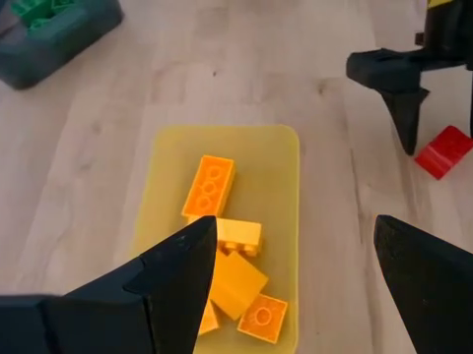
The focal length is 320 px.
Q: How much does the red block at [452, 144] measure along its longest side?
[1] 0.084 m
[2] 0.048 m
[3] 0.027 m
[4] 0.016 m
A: [2] 0.048 m
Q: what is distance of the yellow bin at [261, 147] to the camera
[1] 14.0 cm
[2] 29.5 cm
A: [2] 29.5 cm
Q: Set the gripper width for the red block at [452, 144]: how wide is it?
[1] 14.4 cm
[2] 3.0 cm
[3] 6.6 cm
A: [2] 3.0 cm
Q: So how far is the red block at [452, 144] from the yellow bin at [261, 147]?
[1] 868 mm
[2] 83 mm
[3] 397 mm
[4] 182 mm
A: [4] 182 mm
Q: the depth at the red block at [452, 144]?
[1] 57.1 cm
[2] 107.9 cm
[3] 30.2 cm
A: [3] 30.2 cm
